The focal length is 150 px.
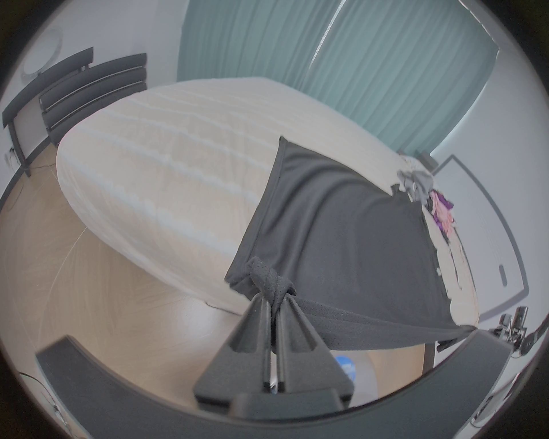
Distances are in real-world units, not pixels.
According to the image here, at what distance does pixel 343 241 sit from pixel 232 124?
329 mm

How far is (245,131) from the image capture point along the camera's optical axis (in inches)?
11.62

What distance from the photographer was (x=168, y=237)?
5.91 inches

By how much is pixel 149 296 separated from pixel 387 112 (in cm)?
225.1

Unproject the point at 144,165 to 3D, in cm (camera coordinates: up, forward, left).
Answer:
(7.9, 16.5, 18.8)

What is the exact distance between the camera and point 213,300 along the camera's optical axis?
0.875ft

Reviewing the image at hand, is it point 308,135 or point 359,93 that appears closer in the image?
point 308,135

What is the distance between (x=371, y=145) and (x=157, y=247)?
40.60 inches

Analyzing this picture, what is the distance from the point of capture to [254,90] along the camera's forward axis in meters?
0.546

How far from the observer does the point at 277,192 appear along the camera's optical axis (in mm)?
219

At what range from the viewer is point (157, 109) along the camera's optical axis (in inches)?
9.61

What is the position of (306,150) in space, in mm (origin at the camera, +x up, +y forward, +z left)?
(160, 323, -76)

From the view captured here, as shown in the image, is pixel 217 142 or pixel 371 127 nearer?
pixel 217 142

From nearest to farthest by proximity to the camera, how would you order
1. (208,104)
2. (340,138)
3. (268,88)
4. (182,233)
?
(182,233)
(208,104)
(340,138)
(268,88)

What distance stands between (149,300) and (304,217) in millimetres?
581

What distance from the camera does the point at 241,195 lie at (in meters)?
0.197

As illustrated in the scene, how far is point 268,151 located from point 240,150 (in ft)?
0.188

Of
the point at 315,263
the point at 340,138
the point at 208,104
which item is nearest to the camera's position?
the point at 315,263

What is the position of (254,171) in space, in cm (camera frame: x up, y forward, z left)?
(7.8, 23.2, 3.1)

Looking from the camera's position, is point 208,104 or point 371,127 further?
point 371,127

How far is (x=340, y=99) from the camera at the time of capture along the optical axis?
118.7 centimetres

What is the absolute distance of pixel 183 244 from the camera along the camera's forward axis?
0.153m

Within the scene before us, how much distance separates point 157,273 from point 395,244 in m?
0.507
